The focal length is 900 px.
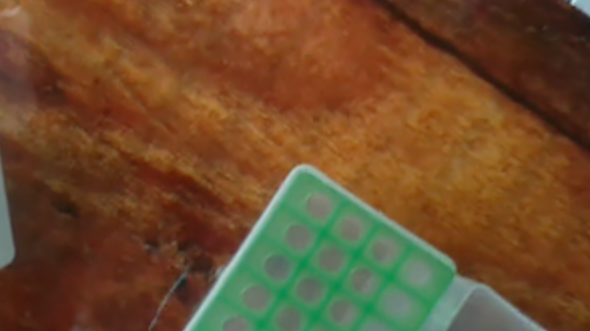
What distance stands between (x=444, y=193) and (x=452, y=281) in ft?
0.439

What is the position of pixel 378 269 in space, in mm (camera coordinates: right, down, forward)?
(37, 47, 407)

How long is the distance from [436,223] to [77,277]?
0.216 meters

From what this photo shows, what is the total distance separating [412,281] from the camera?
1.333ft

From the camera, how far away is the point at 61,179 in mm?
531

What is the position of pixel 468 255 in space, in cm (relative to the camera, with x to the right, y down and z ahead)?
(10.2, 5.3, 54.5)

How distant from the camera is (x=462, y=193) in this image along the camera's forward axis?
0.545 m

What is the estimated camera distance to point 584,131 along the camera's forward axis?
551mm

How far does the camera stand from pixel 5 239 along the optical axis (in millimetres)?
506

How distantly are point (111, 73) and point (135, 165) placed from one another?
57mm

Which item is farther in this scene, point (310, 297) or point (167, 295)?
point (167, 295)

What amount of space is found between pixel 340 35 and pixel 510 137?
0.385ft

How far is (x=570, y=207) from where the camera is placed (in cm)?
54.9

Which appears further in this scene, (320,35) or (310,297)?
(320,35)

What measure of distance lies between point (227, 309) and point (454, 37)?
0.772ft

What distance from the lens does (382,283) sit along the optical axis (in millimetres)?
406

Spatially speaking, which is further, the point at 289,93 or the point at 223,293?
the point at 289,93

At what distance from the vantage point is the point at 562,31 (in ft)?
1.812

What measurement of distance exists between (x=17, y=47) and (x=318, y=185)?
228mm

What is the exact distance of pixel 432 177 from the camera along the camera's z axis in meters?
0.545

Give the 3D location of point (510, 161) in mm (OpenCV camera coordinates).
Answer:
(127, -2, 548)
